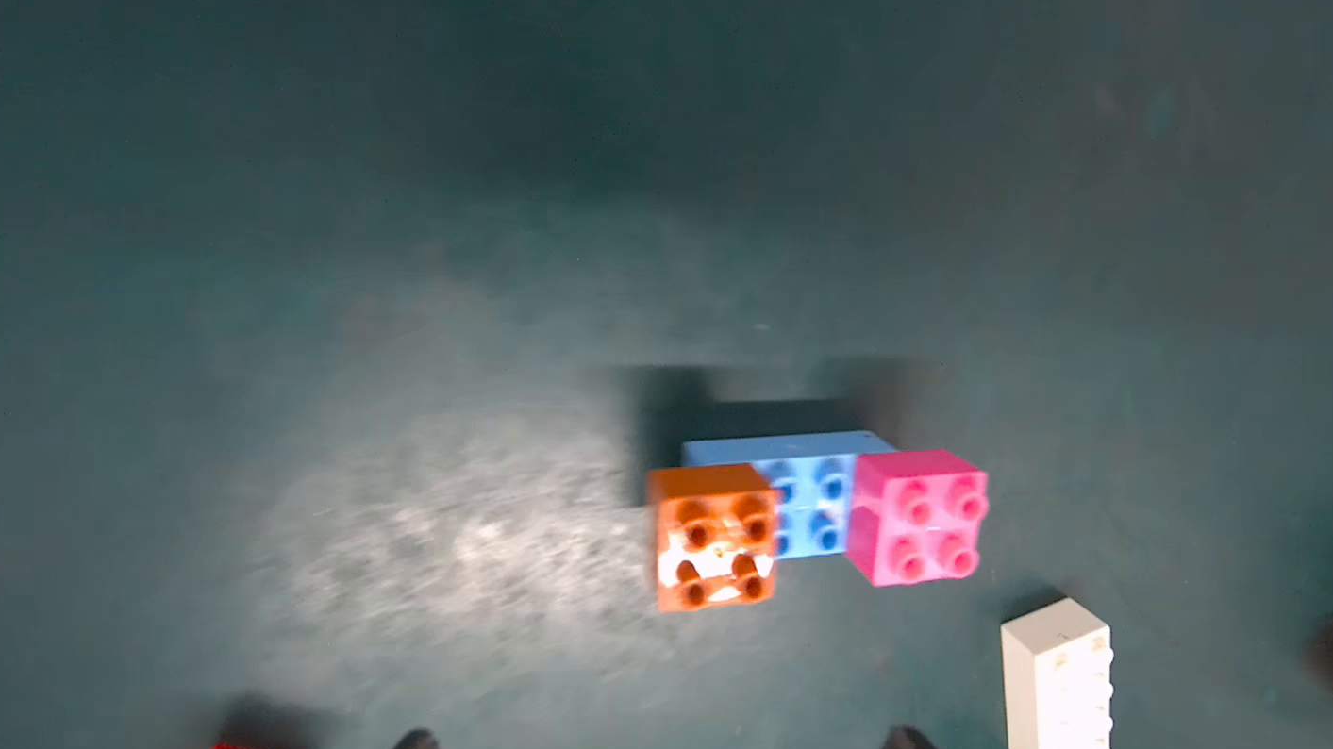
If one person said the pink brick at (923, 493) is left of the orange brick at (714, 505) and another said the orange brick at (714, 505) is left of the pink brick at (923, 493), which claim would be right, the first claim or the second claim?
The second claim.

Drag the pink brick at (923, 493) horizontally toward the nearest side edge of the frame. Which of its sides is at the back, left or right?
Left.

